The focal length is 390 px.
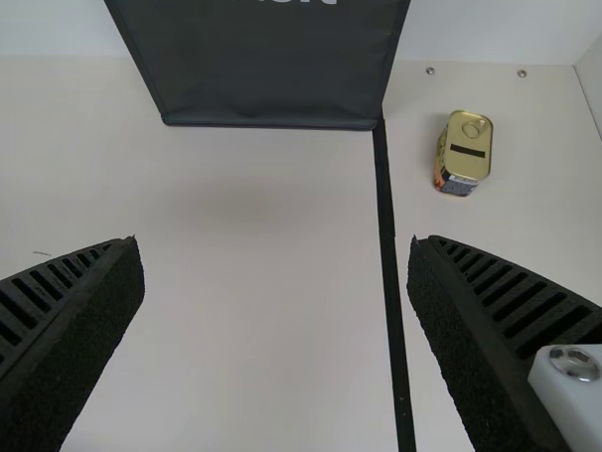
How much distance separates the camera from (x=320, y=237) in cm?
47.1

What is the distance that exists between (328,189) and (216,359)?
241 mm

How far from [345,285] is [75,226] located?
0.334 m

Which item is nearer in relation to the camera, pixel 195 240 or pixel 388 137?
pixel 195 240

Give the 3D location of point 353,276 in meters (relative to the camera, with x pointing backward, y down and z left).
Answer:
(-0.452, 0.058, -0.060)

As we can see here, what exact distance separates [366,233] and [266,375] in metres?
0.197

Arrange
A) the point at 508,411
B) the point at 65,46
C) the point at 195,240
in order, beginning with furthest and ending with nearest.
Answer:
the point at 65,46, the point at 195,240, the point at 508,411

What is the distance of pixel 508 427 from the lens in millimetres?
62

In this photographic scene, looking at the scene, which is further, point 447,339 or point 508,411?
point 447,339

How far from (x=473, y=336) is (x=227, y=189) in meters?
0.446

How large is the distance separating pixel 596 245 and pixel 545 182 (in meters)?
0.099

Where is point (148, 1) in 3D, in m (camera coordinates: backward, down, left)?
(-0.371, -0.216, 0.147)

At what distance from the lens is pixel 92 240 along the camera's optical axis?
1.533ft

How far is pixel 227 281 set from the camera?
0.448 metres

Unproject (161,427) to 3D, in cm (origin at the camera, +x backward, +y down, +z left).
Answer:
(-38.5, 19.9, 13.8)

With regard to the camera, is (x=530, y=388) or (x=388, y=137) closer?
(x=530, y=388)

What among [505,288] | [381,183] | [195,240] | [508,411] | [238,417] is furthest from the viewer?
[381,183]

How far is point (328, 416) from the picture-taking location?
15.40 inches

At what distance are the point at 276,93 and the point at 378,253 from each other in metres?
0.234

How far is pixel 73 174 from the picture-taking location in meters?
0.503

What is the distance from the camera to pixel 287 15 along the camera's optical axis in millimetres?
386

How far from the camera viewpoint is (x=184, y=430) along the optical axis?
0.384 meters

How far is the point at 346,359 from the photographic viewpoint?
41.4 centimetres
